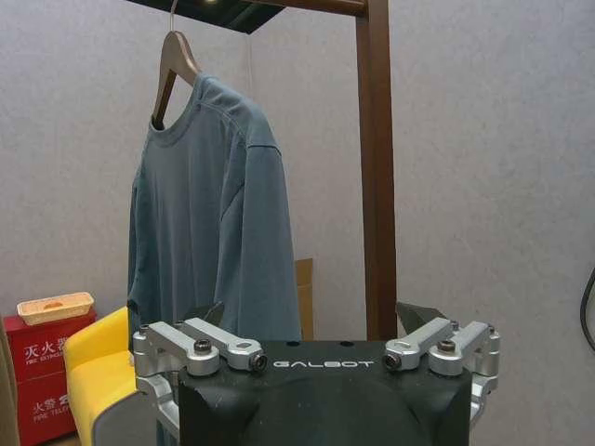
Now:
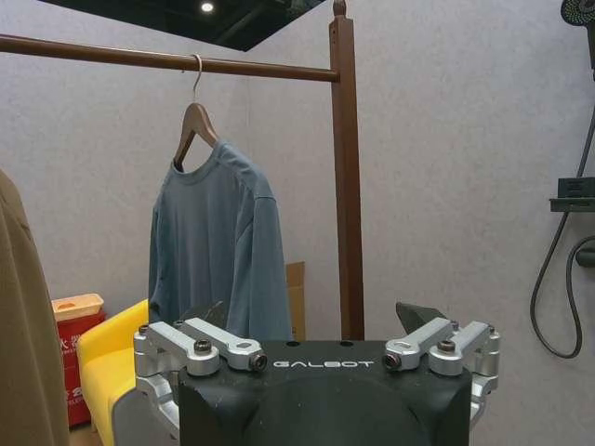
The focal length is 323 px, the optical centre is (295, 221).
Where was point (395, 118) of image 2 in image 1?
[415, 97]
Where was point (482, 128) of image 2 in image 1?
[521, 103]
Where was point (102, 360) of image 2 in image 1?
[88, 367]
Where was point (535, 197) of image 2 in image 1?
[586, 181]
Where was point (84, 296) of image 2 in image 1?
[73, 295]
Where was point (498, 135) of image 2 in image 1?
[541, 109]
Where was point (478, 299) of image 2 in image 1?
[514, 301]
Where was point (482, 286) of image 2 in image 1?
[519, 286]
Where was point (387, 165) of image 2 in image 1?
[405, 151]
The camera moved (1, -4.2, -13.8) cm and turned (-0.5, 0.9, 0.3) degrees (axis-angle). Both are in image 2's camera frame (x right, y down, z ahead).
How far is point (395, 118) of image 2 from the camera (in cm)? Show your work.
Match in image 1: (415, 97)
Lens distortion: small
With the camera's turn undone = (415, 97) rotated by (0.5, -0.9, -0.3) degrees = (409, 94)
Disparity in y = 94 - 118 = -24 px
Pixels from centre = 94 - 221 = -127 px
Depth = (focal length * move down - pixels from centre * move ahead) / disparity = (323 * (-4.2) - (-127) * (-13.8)) / (-24) = (-1356.6 - 1752.6) / (-24) = -3109.2 / (-24) = 129.5 cm
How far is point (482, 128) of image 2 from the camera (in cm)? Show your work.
Match in image 1: (521, 103)
Lens distortion: small
With the camera's turn undone = (521, 103) rotated by (0.5, -0.9, -0.3) degrees = (514, 100)
Disparity in x = 514 - 482 = 32 px
Pixels from centre = 514 - 295 = 219 px
Depth = (focal length * move right - pixels from centre * move ahead) / disparity = (323 * 1 - 219 * (-13.8)) / 32 = (323 - (-3022.2)) / 32 = 3345.2 / 32 = 104.5 cm
